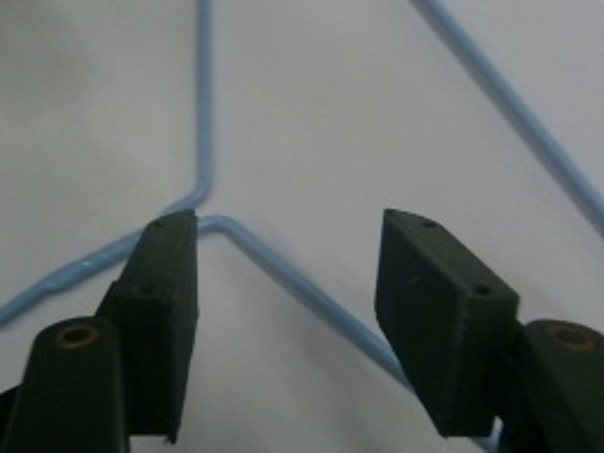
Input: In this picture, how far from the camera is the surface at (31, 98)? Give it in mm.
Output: About 165 mm from the camera.
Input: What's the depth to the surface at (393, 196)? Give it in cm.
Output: The depth is 15.8 cm.
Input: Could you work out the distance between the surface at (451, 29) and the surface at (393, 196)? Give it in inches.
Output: My estimate is 2.7 in.
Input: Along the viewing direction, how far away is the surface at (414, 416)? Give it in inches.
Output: Close to 5.3 in.
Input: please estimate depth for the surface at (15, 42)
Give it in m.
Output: Depth: 0.173 m.
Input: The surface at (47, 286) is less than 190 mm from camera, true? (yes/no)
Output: Yes
